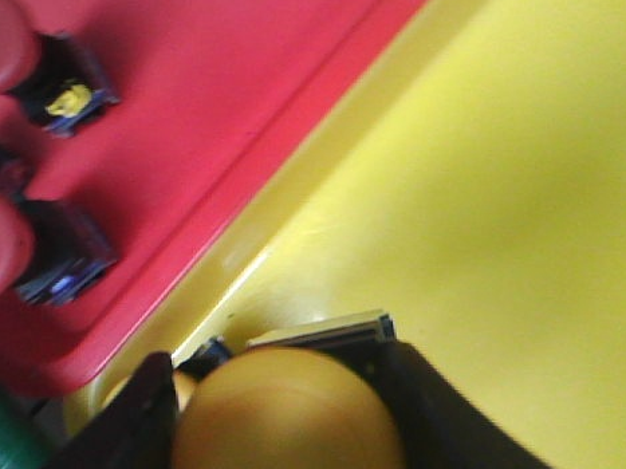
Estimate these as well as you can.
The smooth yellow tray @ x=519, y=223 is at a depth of 27.5 centimetres.
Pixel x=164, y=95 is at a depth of 29.5 centimetres.
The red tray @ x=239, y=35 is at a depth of 29.3 centimetres.
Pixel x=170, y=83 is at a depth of 29.5 centimetres.
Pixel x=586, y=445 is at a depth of 26.5 centimetres.
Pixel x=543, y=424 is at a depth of 26.8 centimetres.
